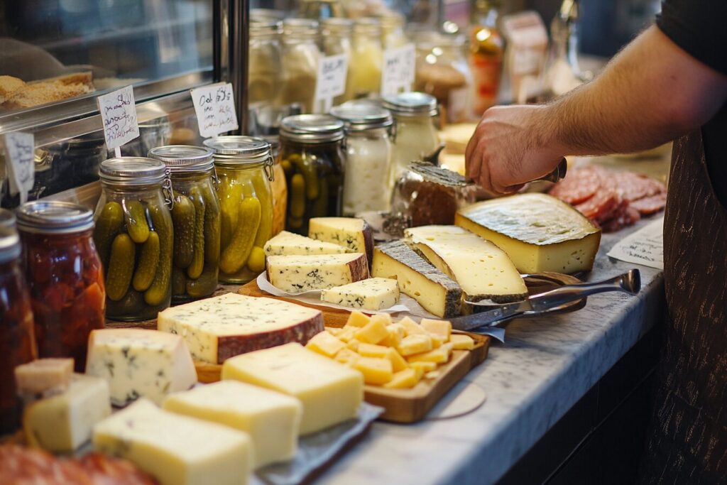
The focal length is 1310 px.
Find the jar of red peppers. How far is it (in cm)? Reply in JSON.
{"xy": [62, 276], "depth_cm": 122.3}
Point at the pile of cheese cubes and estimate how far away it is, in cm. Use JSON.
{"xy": [391, 347], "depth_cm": 127.8}
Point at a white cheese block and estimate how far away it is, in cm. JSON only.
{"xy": [238, 325], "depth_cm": 130.2}
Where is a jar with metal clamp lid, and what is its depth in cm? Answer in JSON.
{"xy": [136, 236], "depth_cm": 135.2}
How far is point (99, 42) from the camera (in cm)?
162.0
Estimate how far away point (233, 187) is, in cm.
150.1
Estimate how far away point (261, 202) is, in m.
1.538
